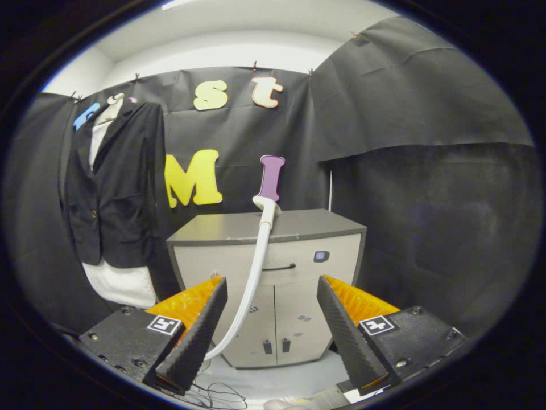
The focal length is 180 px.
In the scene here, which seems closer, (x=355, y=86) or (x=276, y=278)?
(x=276, y=278)

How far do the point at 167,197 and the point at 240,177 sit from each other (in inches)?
18.18

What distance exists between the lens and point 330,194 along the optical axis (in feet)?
3.251

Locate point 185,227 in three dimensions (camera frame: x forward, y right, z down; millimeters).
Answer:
(474, -249, 72)

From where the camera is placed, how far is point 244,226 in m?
0.485

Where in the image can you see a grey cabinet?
(304, 225)

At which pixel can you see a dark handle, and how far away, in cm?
[278,266], 42.2 cm

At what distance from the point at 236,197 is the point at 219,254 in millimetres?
594

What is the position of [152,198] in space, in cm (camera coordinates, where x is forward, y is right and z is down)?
(47.3, -37.1, -2.4)

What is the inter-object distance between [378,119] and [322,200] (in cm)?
61.0

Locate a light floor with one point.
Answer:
(282, 379)

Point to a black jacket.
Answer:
(114, 187)

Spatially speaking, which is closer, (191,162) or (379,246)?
(379,246)

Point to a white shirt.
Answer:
(121, 283)

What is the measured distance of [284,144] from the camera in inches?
37.72

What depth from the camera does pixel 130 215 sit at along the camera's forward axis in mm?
411

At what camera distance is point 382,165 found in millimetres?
578

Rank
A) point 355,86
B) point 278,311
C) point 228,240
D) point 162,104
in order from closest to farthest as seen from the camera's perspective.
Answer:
point 228,240
point 278,311
point 355,86
point 162,104

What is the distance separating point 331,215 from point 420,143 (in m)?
0.406

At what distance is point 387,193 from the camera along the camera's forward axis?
0.571m

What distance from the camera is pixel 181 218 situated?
89.0 cm

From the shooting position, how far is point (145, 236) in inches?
17.28
